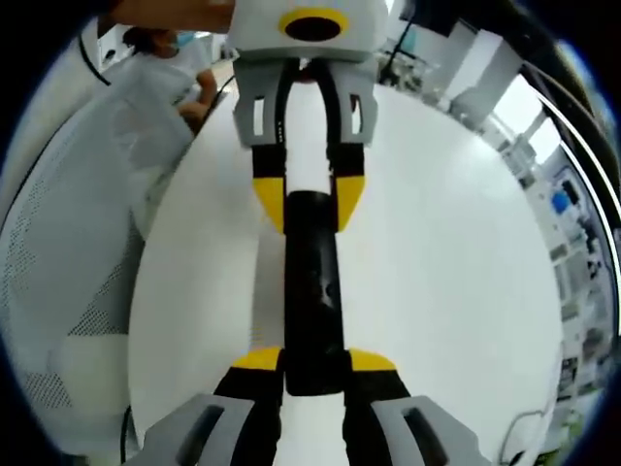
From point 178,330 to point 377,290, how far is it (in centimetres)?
19.9

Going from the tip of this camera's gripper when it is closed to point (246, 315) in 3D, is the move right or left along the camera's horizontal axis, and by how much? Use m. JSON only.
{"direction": "left", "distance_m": 0.068}

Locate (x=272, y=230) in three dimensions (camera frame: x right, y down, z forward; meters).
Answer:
(-0.040, -0.019, 0.207)

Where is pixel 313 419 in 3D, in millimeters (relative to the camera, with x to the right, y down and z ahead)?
(2, 153, 137)

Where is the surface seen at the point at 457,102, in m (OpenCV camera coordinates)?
(1.521, -1.531, 1.317)

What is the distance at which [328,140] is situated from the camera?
0.413ft

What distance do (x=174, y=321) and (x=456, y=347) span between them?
1.030 feet

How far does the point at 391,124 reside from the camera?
36.9 cm

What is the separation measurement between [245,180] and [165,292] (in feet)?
0.51

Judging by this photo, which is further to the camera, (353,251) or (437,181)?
(437,181)

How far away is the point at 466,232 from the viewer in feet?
0.90

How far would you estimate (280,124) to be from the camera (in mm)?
119

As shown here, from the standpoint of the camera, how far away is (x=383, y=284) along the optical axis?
0.673ft

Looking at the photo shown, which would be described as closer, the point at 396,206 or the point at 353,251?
the point at 353,251

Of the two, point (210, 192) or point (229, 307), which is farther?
point (210, 192)

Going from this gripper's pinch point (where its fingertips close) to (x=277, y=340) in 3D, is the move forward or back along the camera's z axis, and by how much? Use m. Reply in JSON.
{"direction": "forward", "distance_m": 0.036}

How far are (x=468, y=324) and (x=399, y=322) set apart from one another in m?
0.12

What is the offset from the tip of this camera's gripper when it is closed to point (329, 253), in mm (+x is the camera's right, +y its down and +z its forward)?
(1, -52, 13)

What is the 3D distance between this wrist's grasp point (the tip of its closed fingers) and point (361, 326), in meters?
0.07

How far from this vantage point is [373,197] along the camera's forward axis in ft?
0.83

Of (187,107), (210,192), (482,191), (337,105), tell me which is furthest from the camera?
(187,107)

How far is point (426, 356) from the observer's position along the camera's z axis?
179mm

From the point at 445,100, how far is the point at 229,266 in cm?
288.9

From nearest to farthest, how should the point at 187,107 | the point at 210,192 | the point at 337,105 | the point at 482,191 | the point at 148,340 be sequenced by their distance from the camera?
1. the point at 337,105
2. the point at 148,340
3. the point at 210,192
4. the point at 482,191
5. the point at 187,107

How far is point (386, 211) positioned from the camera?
0.25 metres

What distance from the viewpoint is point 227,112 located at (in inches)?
11.31

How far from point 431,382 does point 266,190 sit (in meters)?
0.25
